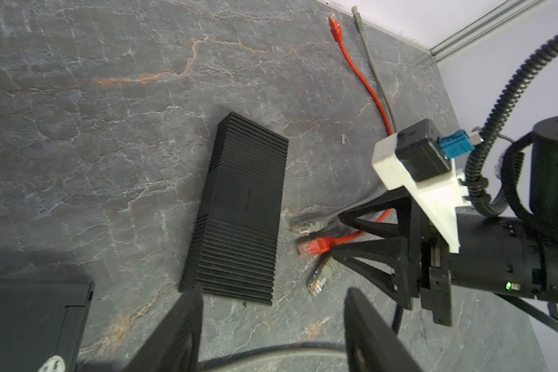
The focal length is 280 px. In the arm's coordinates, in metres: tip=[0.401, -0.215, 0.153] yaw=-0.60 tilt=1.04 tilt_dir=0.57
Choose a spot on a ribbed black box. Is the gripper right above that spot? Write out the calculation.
Ribbed black box: at (231, 258)
Spot straight below the gripper: (158, 303)
Offset right in the image ≈ 0.042 m
Offset up in the image ≈ 0.027 m
Image right, in the arm's axes = (cos(yaw), sin(yaw)) = (cos(-0.60), sin(-0.60)) = (0.825, -0.565)
Image up, in the arm's axes = (-sin(yaw), cos(yaw)) = (0.565, 0.825)
Move = offset right × image right + offset up × image up = 0.042 × (0.825, -0.565) + 0.027 × (0.565, 0.825) = (0.050, -0.001) m
Target = tip + move = (0.401, -0.215) + (0.050, -0.001) = (0.451, -0.216) m
Distance to move = √(0.050² + (-0.001)²) = 0.050 m
Lined up (within 0.02 m)? 0.050 ≥ 0.02, so no
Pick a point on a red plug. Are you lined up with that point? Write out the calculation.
Red plug: at (335, 27)
Spot straight below the gripper: (158, 303)
Offset right in the image ≈ 0.184 m
Offset up in the image ≈ 0.325 m
Image right, in the arm's axes = (cos(yaw), sin(yaw)) = (cos(-0.60), sin(-0.60)) = (0.825, -0.565)
Image up, in the arm's axes = (-sin(yaw), cos(yaw)) = (0.565, 0.825)
Move = offset right × image right + offset up × image up = 0.184 × (0.825, -0.565) + 0.325 × (0.565, 0.825) = (0.335, 0.164) m
Target = tip + move = (0.401, -0.215) + (0.335, 0.164) = (0.736, -0.051) m
Distance to move = √(0.335² + 0.164²) = 0.373 m
Lined up (within 0.02 m)? 0.373 ≥ 0.02, so no
